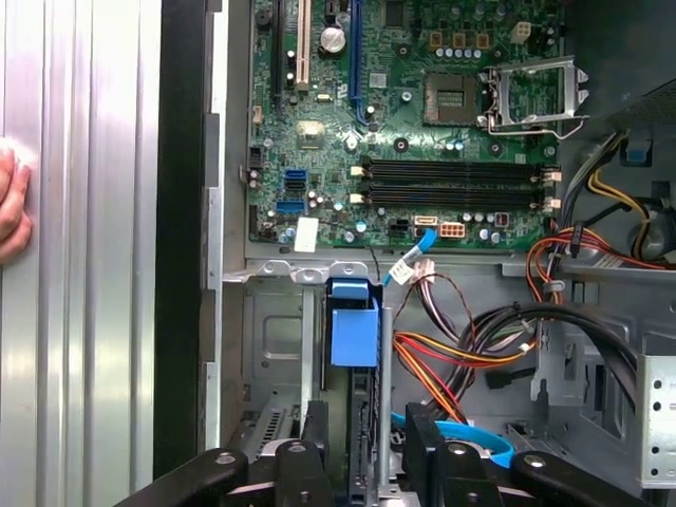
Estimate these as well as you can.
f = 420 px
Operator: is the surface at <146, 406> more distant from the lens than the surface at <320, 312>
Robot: yes
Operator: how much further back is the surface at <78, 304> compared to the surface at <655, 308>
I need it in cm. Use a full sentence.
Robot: Behind the surface at <655, 308>, at a greater camera distance, sits the surface at <78, 304>, by 12.6 centimetres.
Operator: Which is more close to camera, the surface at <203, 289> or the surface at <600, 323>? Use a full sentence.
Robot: Looking at the surface at <203, 289> and the surface at <600, 323>, the camera sits closer to the surface at <203, 289>.
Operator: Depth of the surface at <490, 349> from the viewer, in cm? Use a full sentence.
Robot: The surface at <490, 349> sits 31.8 centimetres from the camera.
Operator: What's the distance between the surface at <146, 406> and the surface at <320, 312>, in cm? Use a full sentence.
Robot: The distance from the surface at <146, 406> to the surface at <320, 312> is 23.9 centimetres.
